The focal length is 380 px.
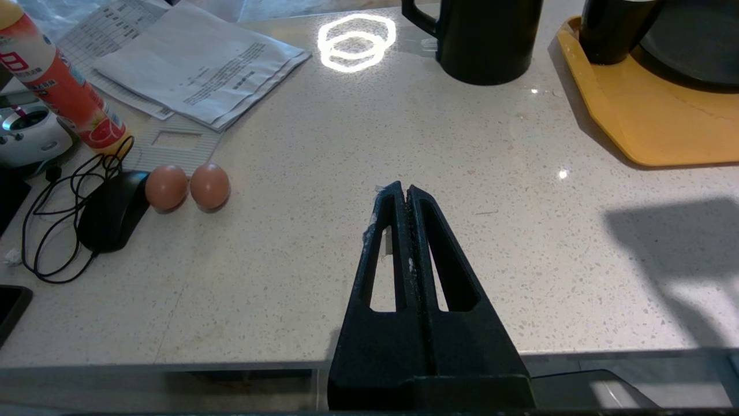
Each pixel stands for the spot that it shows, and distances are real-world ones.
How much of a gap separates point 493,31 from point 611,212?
0.867 feet

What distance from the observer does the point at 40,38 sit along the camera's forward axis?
1.321 ft

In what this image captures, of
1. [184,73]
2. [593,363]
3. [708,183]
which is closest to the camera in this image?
[593,363]

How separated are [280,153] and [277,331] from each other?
24.1cm

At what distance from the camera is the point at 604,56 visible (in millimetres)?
517

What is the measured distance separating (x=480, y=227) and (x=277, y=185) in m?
0.25

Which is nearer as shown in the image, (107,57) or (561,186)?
(561,186)

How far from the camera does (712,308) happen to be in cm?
34.3

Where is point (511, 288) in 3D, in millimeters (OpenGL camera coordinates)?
(143, -77, -373)

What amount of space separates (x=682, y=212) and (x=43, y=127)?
0.78 metres

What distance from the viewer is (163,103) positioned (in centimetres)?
57.2

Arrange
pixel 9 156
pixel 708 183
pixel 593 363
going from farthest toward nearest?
pixel 9 156, pixel 708 183, pixel 593 363

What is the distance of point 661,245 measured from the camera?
1.248 ft

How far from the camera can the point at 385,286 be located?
0.37 metres

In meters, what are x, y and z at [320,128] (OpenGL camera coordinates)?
(-0.069, 0.116, -0.526)

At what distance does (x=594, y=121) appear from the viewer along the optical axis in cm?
45.0

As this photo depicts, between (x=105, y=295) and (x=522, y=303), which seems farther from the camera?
(x=105, y=295)

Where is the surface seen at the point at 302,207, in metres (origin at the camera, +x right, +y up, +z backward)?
(-0.080, 0.005, -0.453)

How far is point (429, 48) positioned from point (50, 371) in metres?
0.64

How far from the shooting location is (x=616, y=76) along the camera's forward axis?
517 mm

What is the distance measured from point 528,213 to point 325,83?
0.36 m

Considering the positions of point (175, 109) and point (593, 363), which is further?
point (175, 109)

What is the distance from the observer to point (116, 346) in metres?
0.38
